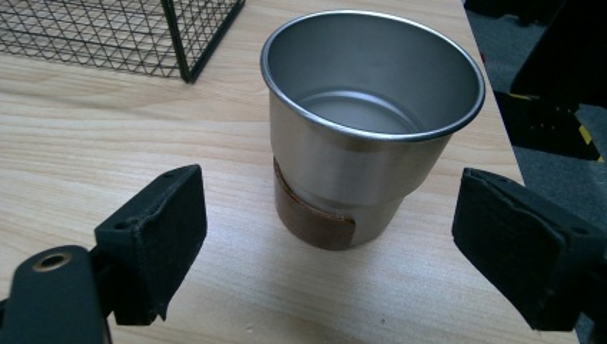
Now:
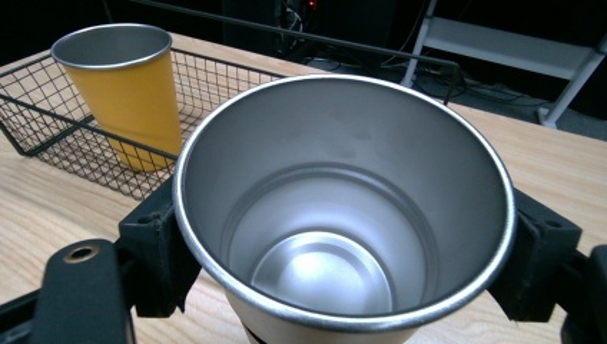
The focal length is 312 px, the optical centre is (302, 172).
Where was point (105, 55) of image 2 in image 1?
out of view
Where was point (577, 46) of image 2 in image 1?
out of view
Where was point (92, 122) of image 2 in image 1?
out of view
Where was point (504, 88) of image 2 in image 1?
out of view
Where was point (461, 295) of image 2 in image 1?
on the gripper
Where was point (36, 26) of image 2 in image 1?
out of view
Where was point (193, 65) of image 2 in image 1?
out of view
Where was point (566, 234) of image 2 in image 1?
on the gripper
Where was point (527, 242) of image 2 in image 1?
on the gripper
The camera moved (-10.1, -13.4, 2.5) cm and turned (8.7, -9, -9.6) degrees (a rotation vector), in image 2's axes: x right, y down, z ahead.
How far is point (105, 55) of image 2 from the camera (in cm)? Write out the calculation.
Match in image 1: out of view, so can't triangulate
Estimated depth ≈ 27.1 cm
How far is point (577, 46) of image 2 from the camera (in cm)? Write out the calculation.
Match in image 1: out of view, so can't triangulate
Estimated depth ≈ 133.3 cm
